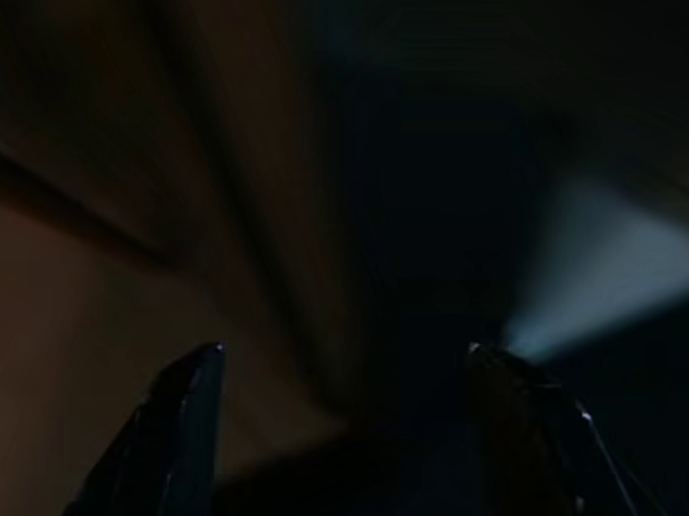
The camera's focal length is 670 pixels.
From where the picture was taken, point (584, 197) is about ninety centimetres away.
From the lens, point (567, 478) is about eight centimetres away.
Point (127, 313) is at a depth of eighty-six centimetres.
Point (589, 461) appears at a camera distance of eight centimetres.
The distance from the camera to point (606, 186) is ninety-one centimetres.
